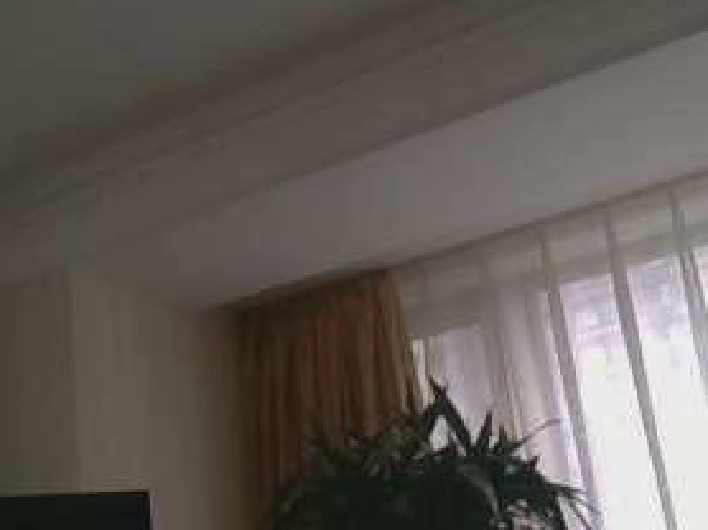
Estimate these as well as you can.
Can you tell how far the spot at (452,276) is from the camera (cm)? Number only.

299

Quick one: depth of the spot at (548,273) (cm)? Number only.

285

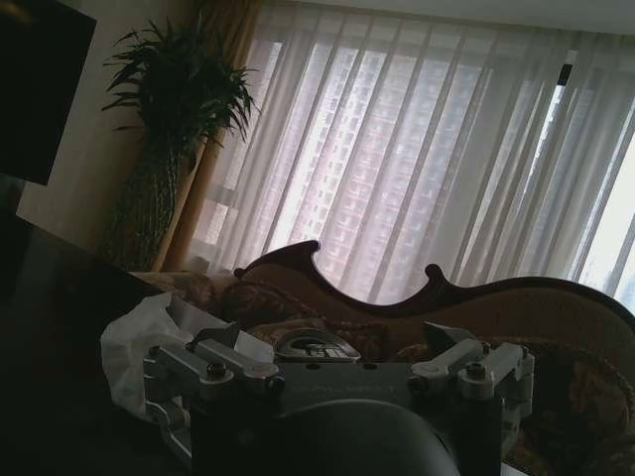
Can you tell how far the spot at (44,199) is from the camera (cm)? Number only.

237

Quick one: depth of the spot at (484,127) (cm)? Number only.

216

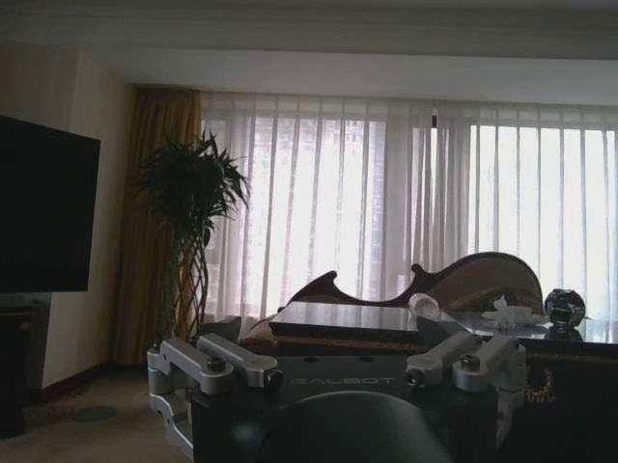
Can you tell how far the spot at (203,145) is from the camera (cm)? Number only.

234

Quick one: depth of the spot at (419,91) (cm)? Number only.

284

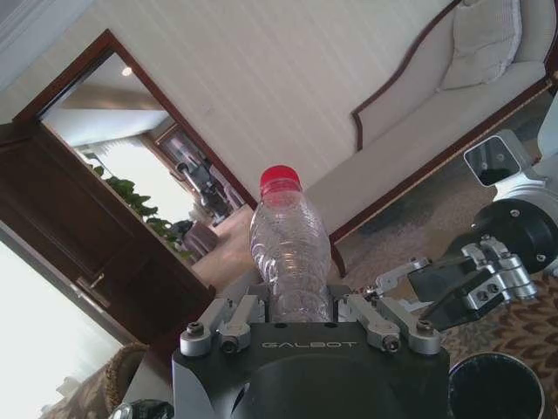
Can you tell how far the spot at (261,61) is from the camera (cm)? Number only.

237

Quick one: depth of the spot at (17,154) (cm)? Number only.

209

